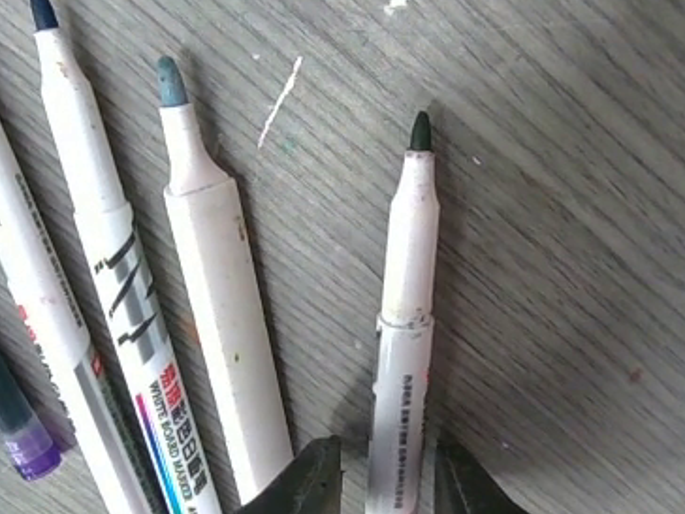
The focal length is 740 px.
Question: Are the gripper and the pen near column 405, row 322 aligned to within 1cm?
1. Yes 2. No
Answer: 2. No

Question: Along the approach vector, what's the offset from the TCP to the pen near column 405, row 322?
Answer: 0.006m.

